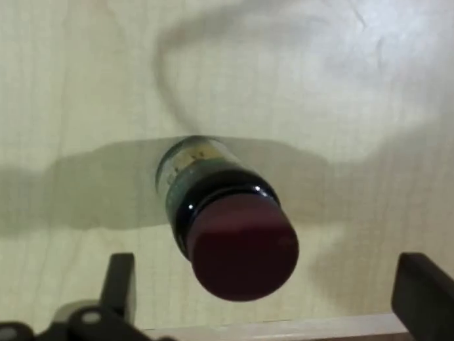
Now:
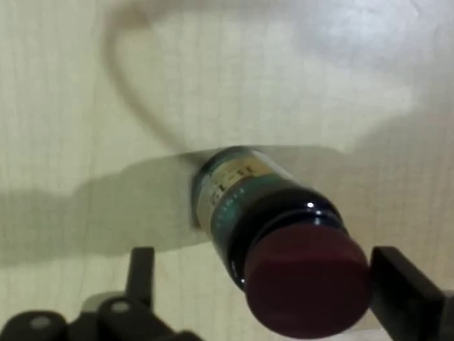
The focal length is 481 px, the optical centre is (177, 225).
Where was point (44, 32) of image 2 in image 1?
[21, 20]
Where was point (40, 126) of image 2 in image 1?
[14, 105]
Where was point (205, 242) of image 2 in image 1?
[163, 223]
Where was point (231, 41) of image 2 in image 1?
[191, 40]
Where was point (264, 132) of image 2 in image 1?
[220, 125]
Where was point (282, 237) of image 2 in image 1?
[209, 207]
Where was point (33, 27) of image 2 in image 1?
[11, 16]
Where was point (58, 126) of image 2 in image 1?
[30, 106]
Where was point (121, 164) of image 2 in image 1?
[86, 145]
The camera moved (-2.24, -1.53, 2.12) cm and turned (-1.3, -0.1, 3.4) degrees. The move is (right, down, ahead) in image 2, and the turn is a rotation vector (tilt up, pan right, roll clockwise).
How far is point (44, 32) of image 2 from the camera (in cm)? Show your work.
In image 1: (21, 20)
Lens distortion: small
Corrected for the turn = (21, 20) rotated by (1.3, 0.1, -3.4) degrees = (8, 17)
Disparity in x = 8 - 44 = -36 px
Pixels from centre = 8 - 177 = -169 px
Depth = (focal length × move right - pixels from centre × move ahead) / disparity = (481 × (-2.24) - (-169) × 2.12) / (-36) = (-1077.44 - (-358.28)) / (-36) = -719.16 / (-36) = 20.0 cm
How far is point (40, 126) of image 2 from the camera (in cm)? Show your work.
In image 1: (14, 105)
Lens distortion: small
Corrected for the turn = (14, 105) rotated by (1.3, 0.1, -3.4) degrees = (7, 103)
Disparity in x = 7 - 40 = -33 px
Pixels from centre = 7 - 177 = -170 px
Depth = (focal length × move right - pixels from centre × move ahead) / disparity = (481 × (-2.24) - (-170) × 2.12) / (-33) = (-1077.44 - (-360.4)) / (-33) = -717.04 / (-33) = 21.7 cm
